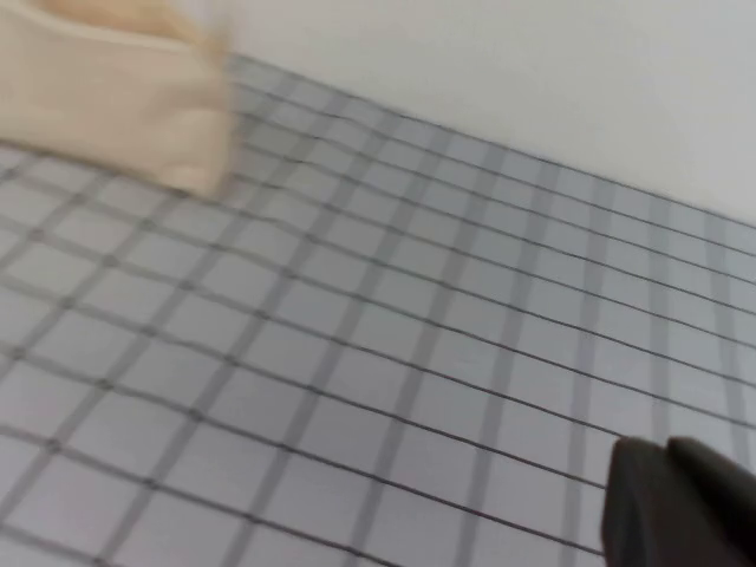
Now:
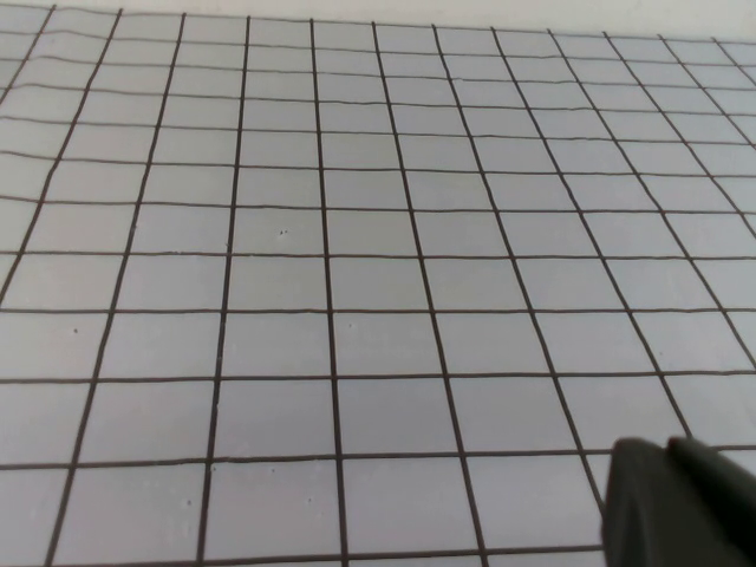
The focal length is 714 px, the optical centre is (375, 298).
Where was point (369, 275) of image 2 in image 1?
[549, 432]
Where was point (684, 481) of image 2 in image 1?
on the gripper
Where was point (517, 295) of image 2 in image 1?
hidden
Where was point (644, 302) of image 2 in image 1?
out of view
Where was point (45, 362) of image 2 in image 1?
[271, 417]
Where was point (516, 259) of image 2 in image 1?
hidden
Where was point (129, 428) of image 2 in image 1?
[319, 501]
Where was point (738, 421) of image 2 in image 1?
out of view
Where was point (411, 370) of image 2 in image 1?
[565, 540]
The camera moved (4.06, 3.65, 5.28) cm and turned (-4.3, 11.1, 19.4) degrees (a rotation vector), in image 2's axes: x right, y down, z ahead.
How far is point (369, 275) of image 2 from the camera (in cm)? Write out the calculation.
Match in image 1: (549, 432)
Lens distortion: small
With the camera's turn undone = (549, 432) rotated by (4.3, -11.1, -19.4) degrees = (433, 335)
Shift in x = 433 - 369 = 64 px
Pixels from centre = 433 - 375 = 58 px
Depth = (focal length × move right - pixels from centre × move ahead) / shift = (714 × 4.06 - 58 × 5.28) / 64 = (2898.84 - 306.24) / 64 = 2592.6 / 64 = 40.5 cm
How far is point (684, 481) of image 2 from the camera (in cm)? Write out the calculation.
Match in image 1: it moves with the camera, so can't triangulate
Estimated depth ≈ 9.8 cm
